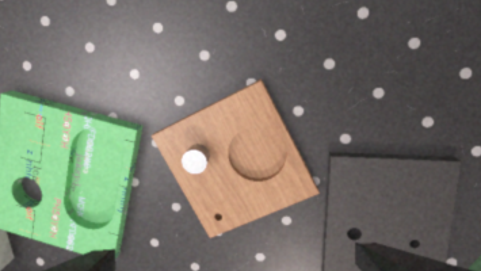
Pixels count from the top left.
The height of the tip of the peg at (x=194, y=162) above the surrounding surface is 2 cm.
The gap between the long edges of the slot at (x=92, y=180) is 5 cm.
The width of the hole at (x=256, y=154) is 5 cm.
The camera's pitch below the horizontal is 72°.
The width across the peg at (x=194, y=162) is 2 cm.
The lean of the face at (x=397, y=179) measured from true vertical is 90°.
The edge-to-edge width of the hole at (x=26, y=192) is 3 cm.
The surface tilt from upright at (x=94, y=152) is 90°.
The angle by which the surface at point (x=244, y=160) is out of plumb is 90°.
